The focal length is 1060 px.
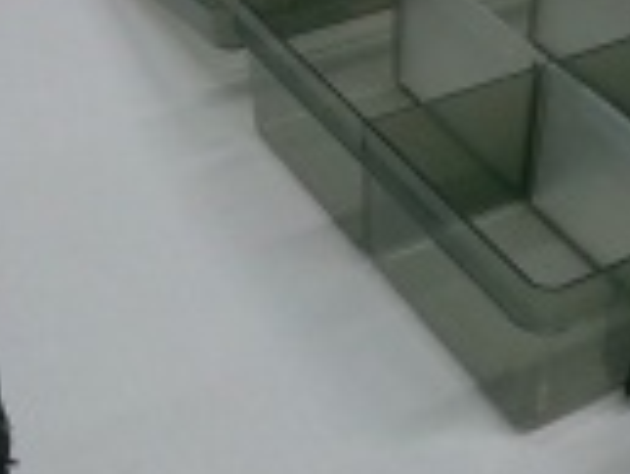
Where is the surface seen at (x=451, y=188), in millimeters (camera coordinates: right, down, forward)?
(33, -11, 256)

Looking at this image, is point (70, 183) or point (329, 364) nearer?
point (329, 364)

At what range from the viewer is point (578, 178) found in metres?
0.248

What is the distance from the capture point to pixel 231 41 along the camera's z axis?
0.317 metres

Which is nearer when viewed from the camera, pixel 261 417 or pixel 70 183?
pixel 261 417

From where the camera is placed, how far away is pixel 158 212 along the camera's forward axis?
10.79 inches

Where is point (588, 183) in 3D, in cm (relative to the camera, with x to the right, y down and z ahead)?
(6.4, -1.2, 24.5)

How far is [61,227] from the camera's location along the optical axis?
0.271 meters

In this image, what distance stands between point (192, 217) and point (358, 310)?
0.176 feet

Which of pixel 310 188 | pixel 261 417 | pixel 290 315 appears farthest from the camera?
pixel 310 188

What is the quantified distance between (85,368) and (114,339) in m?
0.010

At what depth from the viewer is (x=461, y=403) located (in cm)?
22.3

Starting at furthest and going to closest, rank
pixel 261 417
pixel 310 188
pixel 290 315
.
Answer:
pixel 310 188 > pixel 290 315 > pixel 261 417

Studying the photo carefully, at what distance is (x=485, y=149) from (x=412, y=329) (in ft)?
0.157

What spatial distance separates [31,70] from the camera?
0.325 m

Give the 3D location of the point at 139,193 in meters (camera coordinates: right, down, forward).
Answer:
(-0.045, -0.011, 0.280)

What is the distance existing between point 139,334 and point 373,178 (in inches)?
2.51

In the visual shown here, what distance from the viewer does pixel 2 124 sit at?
0.305m

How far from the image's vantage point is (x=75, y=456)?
216 millimetres

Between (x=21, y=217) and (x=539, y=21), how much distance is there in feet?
0.527

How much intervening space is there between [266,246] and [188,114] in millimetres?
61

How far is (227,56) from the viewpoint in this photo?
32.9cm
